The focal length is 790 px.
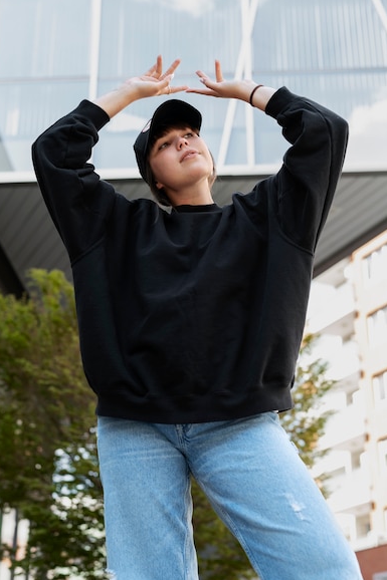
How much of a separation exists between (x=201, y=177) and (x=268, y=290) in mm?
396

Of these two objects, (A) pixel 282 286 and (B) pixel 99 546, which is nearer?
(A) pixel 282 286

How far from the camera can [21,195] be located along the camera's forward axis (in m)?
10.7

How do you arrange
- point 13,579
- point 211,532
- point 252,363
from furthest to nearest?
point 13,579, point 211,532, point 252,363

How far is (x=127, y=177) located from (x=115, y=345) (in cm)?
860

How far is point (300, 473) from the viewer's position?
55.0 inches

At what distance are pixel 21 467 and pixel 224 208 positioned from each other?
8691mm

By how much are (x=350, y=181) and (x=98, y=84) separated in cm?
365

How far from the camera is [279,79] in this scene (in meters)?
10.5

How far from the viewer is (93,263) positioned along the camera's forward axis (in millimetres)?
1617

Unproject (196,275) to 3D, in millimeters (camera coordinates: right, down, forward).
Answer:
(6, -28, 1538)

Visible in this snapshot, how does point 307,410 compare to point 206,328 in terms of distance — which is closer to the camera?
point 206,328

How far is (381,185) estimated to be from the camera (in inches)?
430

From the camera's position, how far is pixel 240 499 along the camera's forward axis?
4.55 ft

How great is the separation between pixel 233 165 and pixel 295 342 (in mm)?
8707

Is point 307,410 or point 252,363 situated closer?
point 252,363

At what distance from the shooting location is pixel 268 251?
5.21 feet

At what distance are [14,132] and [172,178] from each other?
9.07 m

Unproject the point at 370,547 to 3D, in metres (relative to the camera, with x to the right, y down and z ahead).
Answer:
(4.23, 6.16, 18.86)

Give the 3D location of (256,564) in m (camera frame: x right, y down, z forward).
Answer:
(0.11, 0.48, 1.39)

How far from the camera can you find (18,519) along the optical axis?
37.3ft

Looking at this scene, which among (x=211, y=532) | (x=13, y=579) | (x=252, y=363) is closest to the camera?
(x=252, y=363)

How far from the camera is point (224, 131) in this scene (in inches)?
398
